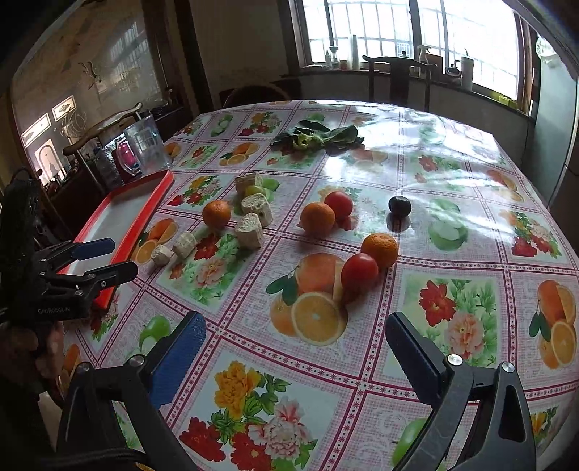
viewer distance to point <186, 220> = 29.9cm
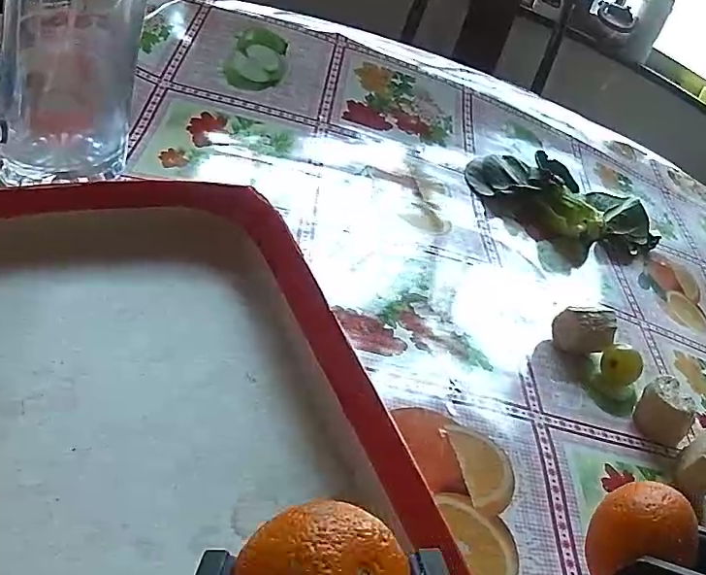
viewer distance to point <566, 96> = 159.3cm
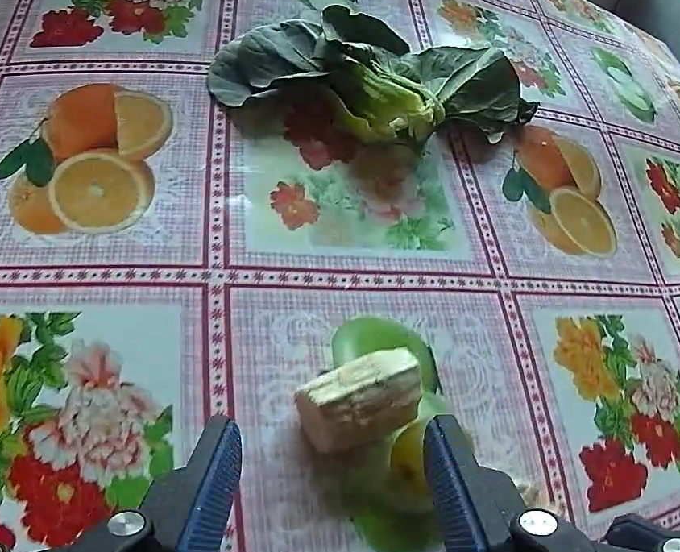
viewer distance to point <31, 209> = 17.6cm
